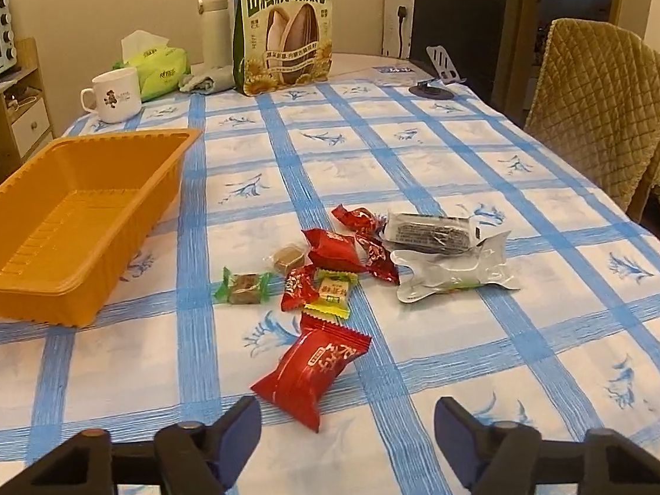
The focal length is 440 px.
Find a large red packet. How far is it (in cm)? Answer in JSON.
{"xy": [309, 367], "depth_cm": 25.2}
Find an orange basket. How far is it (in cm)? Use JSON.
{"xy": [44, 250], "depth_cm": 37.2}
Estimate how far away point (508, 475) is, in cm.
7.4
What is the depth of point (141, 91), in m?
0.692
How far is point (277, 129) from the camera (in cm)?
58.8
